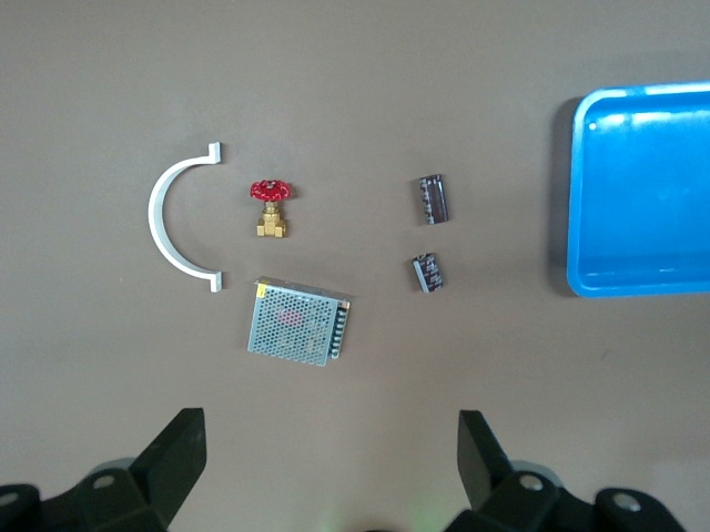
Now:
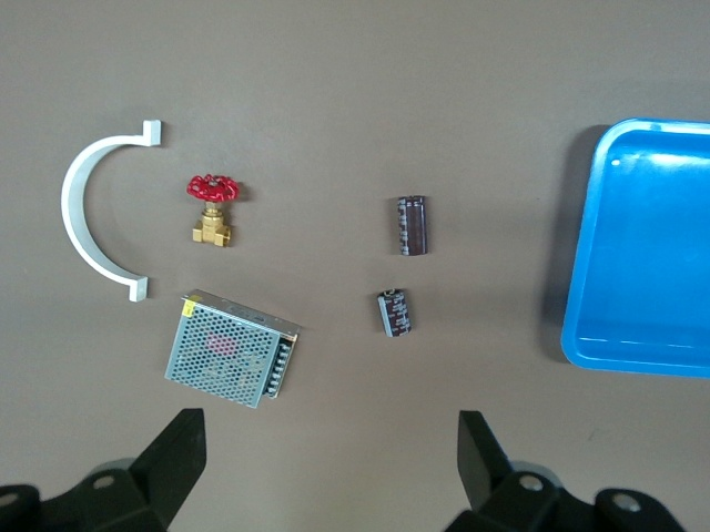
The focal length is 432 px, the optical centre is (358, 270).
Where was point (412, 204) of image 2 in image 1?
[431, 182]
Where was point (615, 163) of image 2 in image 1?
[591, 126]
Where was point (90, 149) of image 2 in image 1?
[167, 172]
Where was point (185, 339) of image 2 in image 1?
[261, 316]
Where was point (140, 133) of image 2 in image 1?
[205, 154]
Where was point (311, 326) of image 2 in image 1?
[360, 294]
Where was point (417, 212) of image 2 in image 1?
[436, 188]
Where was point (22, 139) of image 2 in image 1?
[110, 172]
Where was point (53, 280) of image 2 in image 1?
[145, 285]
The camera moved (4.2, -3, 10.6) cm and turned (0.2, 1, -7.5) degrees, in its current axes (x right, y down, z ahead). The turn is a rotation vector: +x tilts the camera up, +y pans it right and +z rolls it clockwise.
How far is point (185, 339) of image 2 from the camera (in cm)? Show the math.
Same point in image 1: (261, 316)
Lens distortion: small
Without the rotation = (261, 316) rotated by (-0.2, -1, 7.5) degrees = (248, 304)
Disparity in x = 248 - 185 = 63 px
Pixels from centre = 248 - 358 = -110 px
Depth = (focal length * move right - pixels from centre * move ahead) / disparity = (432 * 4.2 - (-110) * 10.6) / 63 = (1814.4 - (-1166)) / 63 = 2980.4 / 63 = 47.3 cm
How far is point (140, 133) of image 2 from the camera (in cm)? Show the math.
Same point in image 1: (205, 154)
Lens distortion: small
Without the rotation = (205, 154) rotated by (-0.2, -1, 7.5) degrees = (213, 135)
Disparity in x = 213 - 140 = 73 px
Pixels from centre = 213 - 358 = -145 px
Depth = (focal length * move right - pixels from centre * move ahead) / disparity = (432 * 4.2 - (-145) * 10.6) / 73 = (1814.4 - (-1537)) / 73 = 3351.4 / 73 = 45.9 cm
